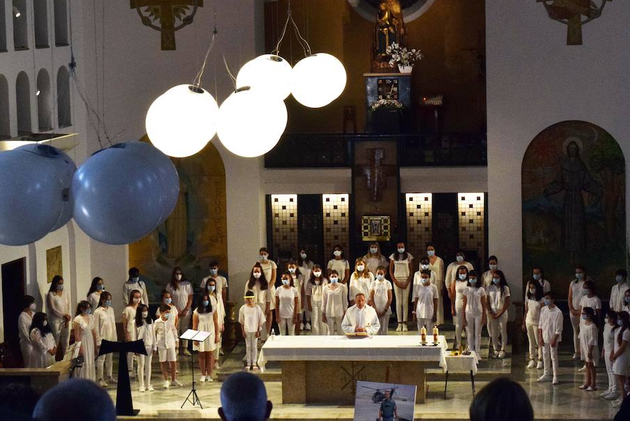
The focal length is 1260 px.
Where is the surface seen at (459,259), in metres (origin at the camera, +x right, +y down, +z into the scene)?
(2.51, 0.85, 21.82)

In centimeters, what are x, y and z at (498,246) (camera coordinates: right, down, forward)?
(340, 66, 2318)

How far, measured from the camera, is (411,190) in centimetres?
2359

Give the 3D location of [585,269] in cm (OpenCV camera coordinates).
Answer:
(481, 104, 2230)

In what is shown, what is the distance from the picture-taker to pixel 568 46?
74.6ft

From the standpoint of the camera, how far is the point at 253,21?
2312 cm

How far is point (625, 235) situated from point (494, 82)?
369cm

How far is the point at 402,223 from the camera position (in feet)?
78.6

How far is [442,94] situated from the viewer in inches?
978

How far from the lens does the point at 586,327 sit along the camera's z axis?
61.8 feet

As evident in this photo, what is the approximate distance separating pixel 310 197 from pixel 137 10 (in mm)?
4762

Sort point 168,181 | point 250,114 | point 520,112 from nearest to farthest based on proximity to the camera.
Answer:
1. point 168,181
2. point 250,114
3. point 520,112

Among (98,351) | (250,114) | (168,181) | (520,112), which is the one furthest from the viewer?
(520,112)

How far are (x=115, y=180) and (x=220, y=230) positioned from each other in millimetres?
15577

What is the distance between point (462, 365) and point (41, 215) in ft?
38.3

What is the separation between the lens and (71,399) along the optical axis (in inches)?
136

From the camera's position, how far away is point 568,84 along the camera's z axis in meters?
22.8

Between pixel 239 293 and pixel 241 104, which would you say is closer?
pixel 241 104

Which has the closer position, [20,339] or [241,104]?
[241,104]

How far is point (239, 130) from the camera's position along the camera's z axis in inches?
390

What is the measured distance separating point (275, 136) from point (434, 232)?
46.4 ft

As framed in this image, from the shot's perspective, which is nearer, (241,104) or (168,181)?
(168,181)

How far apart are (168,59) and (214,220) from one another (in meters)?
3.10
